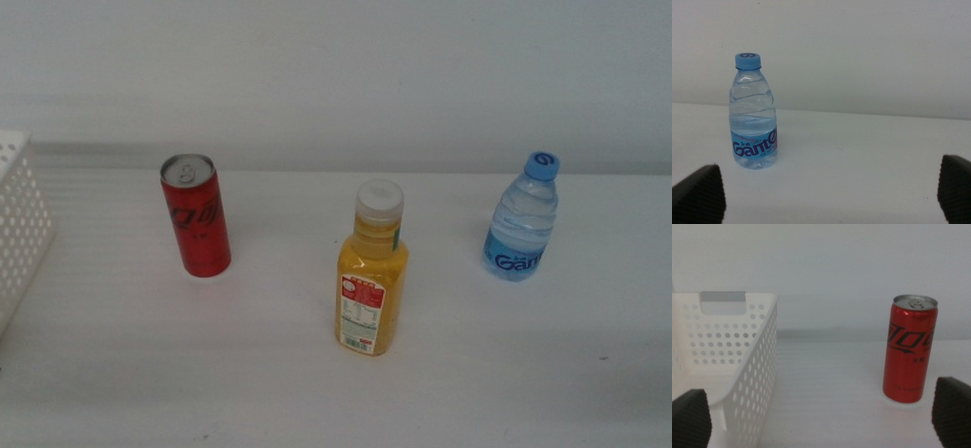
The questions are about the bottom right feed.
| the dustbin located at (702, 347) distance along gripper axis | 32.7 centimetres |
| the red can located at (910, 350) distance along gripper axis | 22.6 centimetres |
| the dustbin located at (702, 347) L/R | left |
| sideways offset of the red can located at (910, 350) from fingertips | right by 12.4 centimetres |
